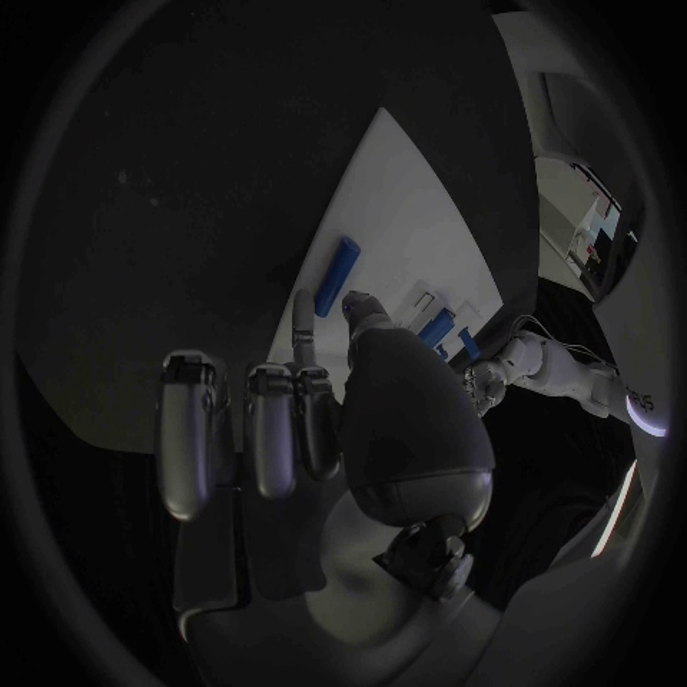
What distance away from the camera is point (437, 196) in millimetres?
119

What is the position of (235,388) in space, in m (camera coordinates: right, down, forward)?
(-0.117, 0.042, 0.199)

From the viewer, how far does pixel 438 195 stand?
11.9 cm

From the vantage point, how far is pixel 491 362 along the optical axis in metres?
0.365

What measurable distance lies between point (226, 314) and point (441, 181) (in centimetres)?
18.0

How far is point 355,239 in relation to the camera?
0.414 feet

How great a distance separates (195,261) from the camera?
97mm

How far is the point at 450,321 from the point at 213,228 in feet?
0.730

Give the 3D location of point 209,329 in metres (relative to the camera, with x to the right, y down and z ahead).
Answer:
(-0.104, -0.008, 0.135)

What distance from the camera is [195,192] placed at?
73mm

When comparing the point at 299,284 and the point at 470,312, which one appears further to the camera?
the point at 470,312

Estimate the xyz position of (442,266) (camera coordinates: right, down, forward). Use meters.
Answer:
(0.107, -0.063, 0.176)

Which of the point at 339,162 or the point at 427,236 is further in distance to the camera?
the point at 427,236

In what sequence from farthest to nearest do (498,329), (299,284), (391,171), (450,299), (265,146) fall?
(498,329), (450,299), (299,284), (391,171), (265,146)

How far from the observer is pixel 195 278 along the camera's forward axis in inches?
4.10

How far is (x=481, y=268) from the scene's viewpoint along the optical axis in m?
0.203

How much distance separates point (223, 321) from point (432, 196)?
17.8 centimetres

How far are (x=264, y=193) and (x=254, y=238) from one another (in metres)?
0.023

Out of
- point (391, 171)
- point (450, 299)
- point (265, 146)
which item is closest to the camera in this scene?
point (265, 146)

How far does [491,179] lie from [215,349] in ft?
0.918

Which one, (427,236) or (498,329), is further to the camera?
(498,329)

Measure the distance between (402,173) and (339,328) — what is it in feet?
0.386

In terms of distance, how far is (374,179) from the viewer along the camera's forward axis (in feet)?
0.329
